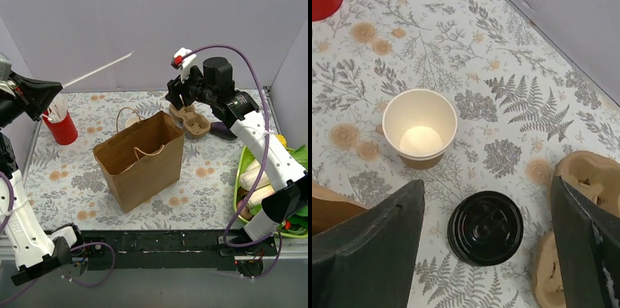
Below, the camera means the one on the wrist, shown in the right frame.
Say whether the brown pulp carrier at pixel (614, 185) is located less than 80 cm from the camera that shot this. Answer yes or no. yes
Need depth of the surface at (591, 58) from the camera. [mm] 583 mm or so.
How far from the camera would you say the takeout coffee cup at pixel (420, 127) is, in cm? Its depth is about 51.1 cm.
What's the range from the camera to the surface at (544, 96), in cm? 57.1 cm from the camera.
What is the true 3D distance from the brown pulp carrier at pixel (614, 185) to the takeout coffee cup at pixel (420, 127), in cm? Somewhere around 28.6 cm.
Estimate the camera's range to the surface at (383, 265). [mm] Depth: 96 mm.
